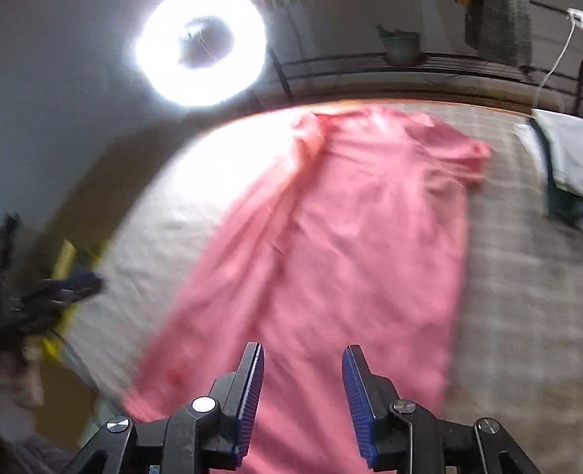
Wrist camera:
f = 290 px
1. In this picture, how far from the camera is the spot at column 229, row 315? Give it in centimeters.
27.7 centimeters
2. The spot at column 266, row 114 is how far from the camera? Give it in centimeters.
54.6 centimeters
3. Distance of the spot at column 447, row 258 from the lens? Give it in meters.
0.227 meters
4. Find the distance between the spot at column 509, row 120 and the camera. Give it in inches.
12.8 inches
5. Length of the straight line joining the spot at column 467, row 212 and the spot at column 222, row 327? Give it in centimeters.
27.2 centimeters
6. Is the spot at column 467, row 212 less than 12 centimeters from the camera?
no
